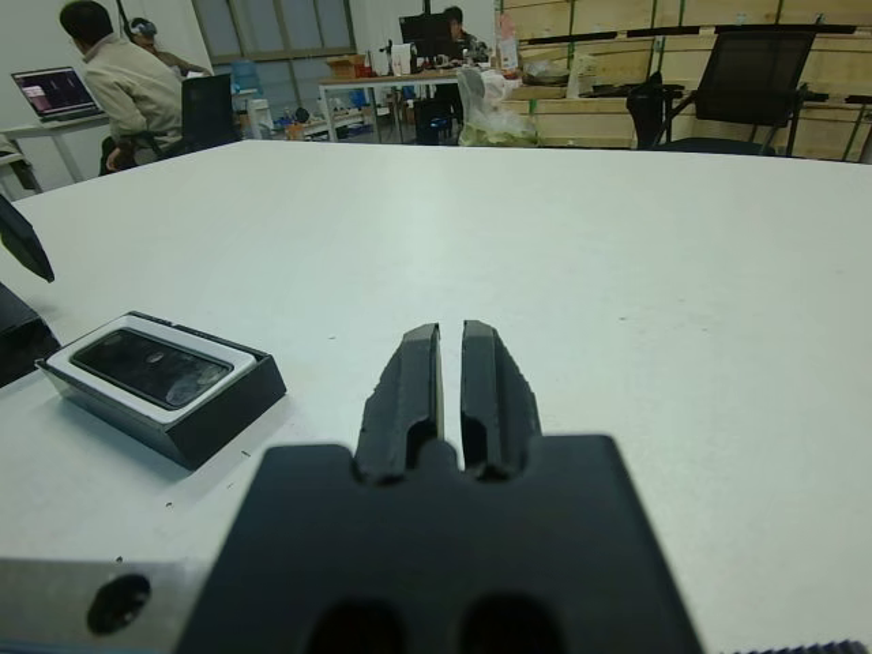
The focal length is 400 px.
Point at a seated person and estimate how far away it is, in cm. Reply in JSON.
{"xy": [123, 82], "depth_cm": 174.5}
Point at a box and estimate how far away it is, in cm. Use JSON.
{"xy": [162, 382], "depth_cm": 16.6}
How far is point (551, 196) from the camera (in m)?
0.396
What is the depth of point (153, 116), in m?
1.890
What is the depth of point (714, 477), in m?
0.136
